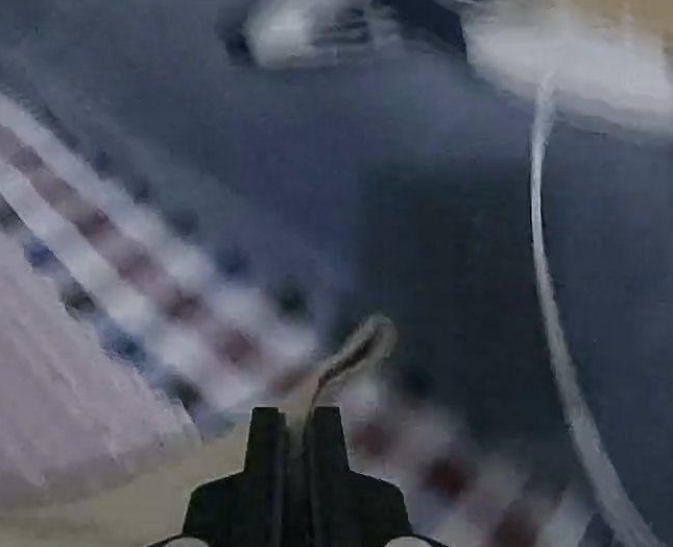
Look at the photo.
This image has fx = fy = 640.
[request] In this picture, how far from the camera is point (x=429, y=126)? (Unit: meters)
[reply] Close to 0.349 m.
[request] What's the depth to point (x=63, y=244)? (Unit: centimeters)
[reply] The camera is 43.1 cm from point (x=63, y=244).
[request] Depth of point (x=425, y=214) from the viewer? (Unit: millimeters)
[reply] Roughly 334 mm.
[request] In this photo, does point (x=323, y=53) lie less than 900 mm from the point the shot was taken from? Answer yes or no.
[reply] Yes.
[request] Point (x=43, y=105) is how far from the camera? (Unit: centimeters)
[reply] Estimated at 48.9 cm.
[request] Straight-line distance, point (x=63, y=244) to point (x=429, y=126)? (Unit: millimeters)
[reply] It's about 267 mm.
